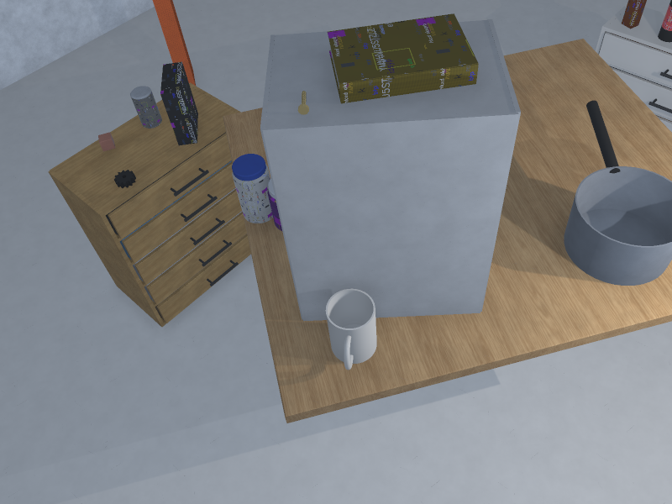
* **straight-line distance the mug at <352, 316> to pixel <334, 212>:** 26 centimeters
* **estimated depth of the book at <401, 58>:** 81 centimeters
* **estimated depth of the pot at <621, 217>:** 123 centimeters
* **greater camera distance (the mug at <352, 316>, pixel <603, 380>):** Pixel <603, 380>
